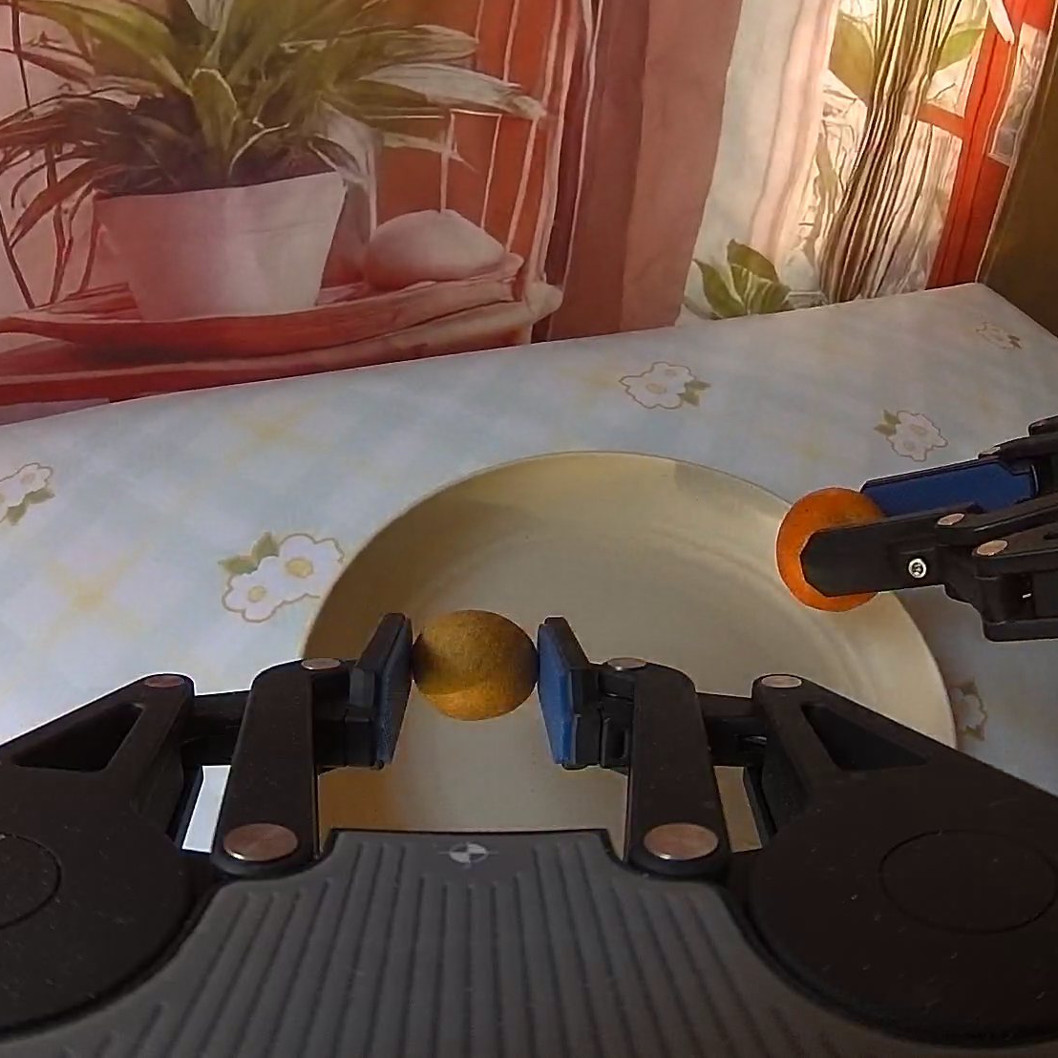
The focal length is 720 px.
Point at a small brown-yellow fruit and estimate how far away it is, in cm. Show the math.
Position in the image: (471, 659)
Edges: (474, 610), (474, 719)
Size in pixels = 719 - 610 = 109 px
Physical size: about 2.3 cm
Depth = focal length * physical size / size in pixels = 720 * 2.3 / 109 = 15.2 cm
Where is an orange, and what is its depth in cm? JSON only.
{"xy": [826, 508], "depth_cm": 18.9}
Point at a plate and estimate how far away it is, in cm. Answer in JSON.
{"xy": [656, 556], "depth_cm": 24.7}
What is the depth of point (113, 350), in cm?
40.0
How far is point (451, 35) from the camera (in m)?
0.336
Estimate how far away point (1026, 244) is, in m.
0.559
